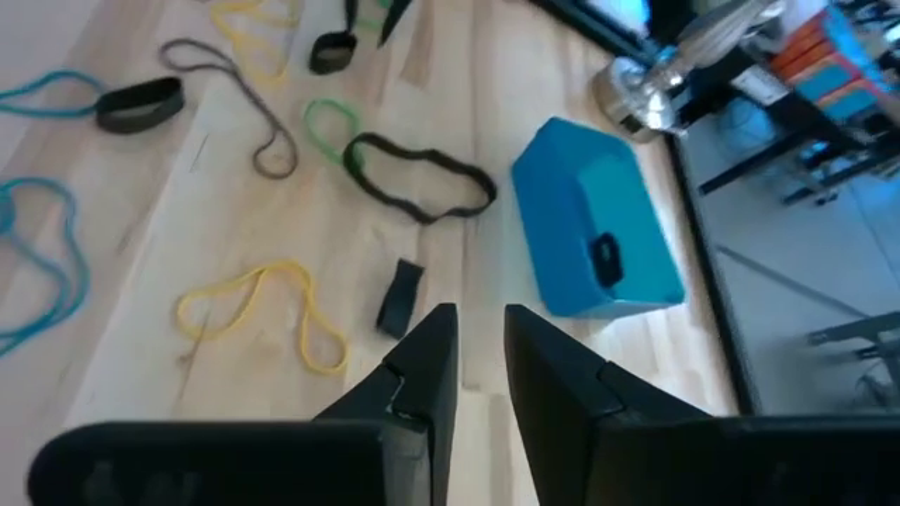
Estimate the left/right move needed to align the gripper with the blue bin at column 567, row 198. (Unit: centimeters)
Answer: 9.2 centimeters right
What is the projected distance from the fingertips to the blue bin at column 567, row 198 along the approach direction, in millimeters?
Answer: 289 millimeters
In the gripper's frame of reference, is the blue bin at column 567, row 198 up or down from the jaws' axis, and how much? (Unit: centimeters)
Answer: 4.2 centimeters down
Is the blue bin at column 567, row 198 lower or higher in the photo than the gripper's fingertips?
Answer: higher
